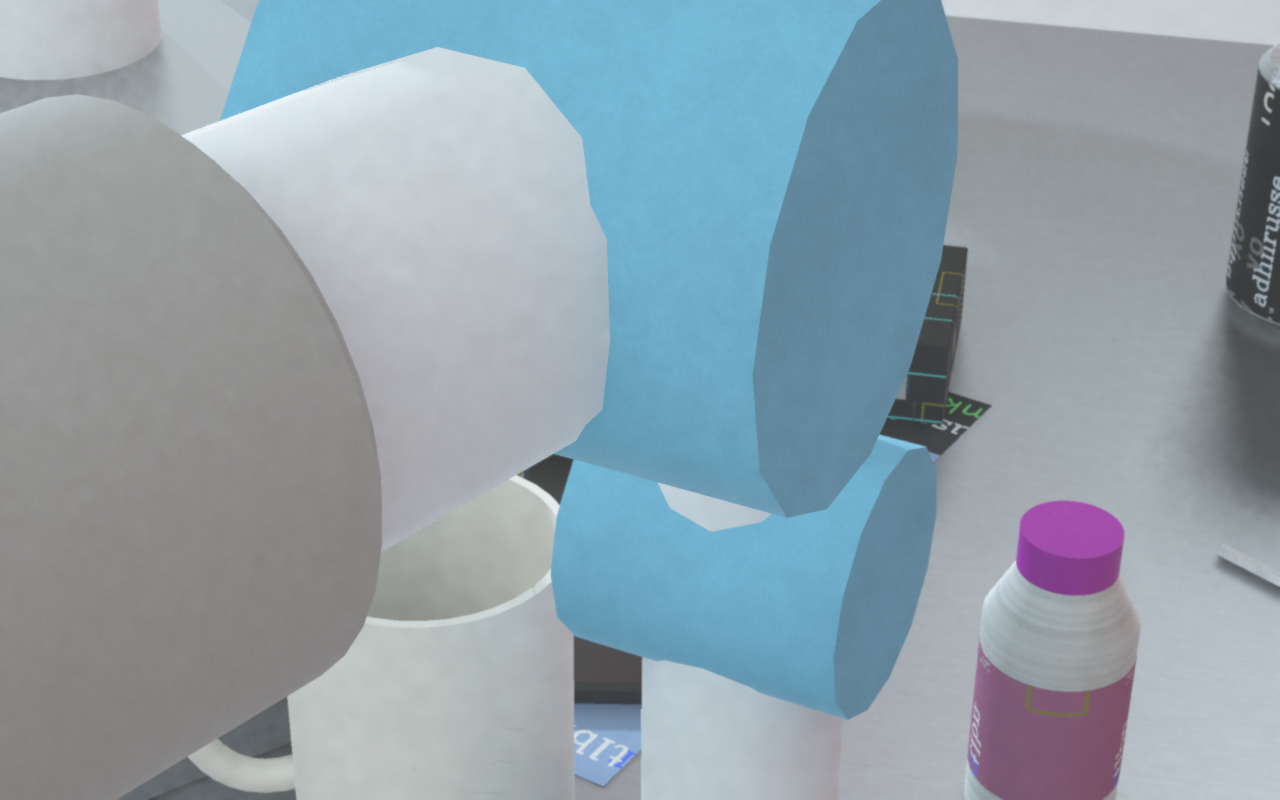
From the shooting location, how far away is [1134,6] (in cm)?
321.5

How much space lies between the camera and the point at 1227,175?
3.682ft

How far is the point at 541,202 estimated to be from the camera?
26.1 cm

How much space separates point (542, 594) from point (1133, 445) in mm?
350

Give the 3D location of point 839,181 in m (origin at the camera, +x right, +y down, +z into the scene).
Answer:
(0.023, -0.025, 0.273)

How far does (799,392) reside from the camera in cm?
27.8

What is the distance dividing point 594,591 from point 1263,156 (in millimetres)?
511

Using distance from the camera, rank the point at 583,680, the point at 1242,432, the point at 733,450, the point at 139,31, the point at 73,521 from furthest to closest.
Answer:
the point at 1242,432
the point at 583,680
the point at 139,31
the point at 733,450
the point at 73,521

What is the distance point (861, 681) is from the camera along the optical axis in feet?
1.828

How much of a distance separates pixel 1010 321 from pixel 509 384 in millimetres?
760

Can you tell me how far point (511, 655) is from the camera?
640mm

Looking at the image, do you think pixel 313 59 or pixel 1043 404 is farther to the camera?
pixel 1043 404

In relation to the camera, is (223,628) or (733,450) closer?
(223,628)

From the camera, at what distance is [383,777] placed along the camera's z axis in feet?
2.138

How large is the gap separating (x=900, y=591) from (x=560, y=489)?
309 mm

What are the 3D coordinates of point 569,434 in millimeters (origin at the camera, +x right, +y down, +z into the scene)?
(-8, 4, 278)

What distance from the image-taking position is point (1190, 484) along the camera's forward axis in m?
0.887

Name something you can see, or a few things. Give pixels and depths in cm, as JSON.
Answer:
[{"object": "mug", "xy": [440, 677], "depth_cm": 63.3}]
